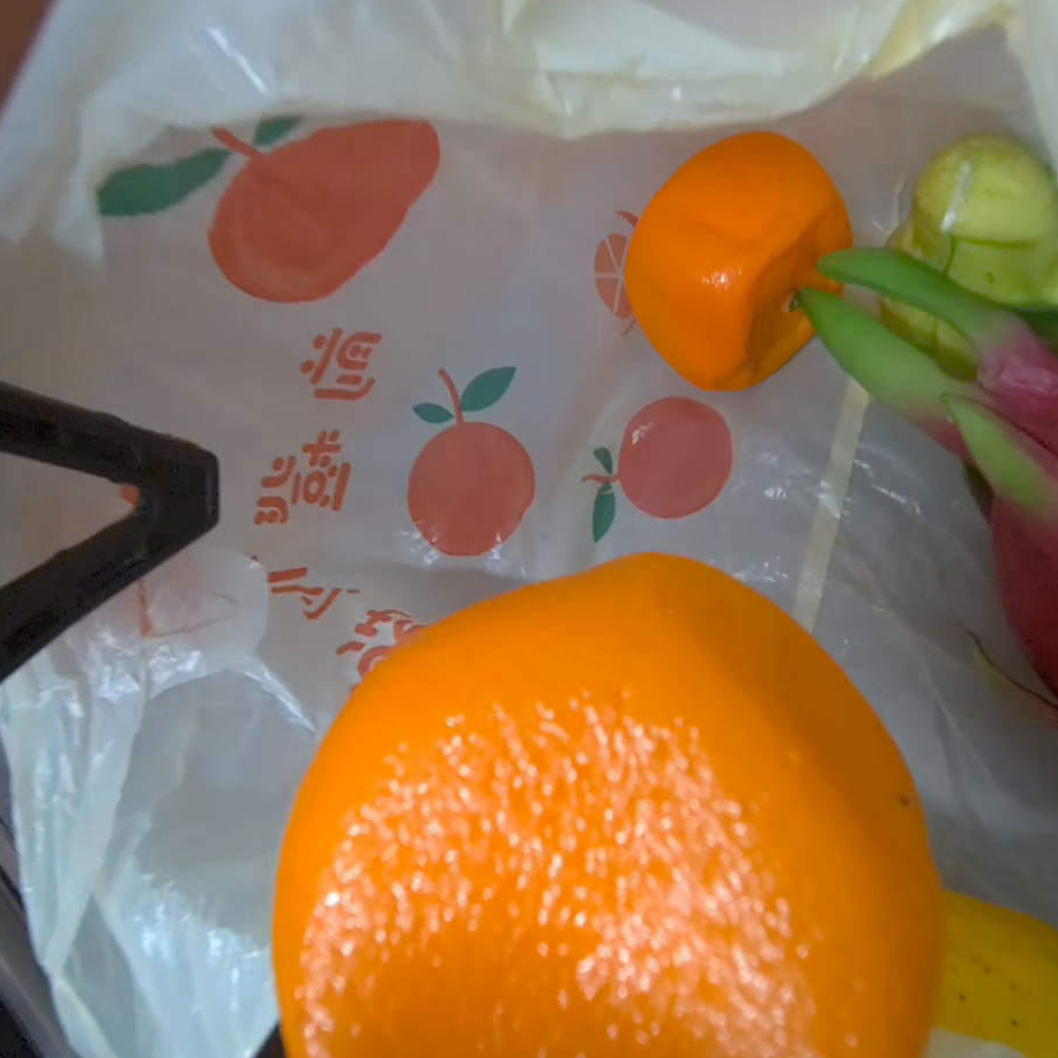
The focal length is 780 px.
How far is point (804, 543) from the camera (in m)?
0.262
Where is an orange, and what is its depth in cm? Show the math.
Pixel: (609, 915)
Edges: (275, 904), (940, 904)
Apparent size = 940 - 275 = 665 px
True size ≈ 5.9 cm
Distance from the camera = focal length · true size / apparent size = 780 · 5.9 / 665 = 6.9 cm
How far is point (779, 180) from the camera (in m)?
0.227
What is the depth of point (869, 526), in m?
0.257
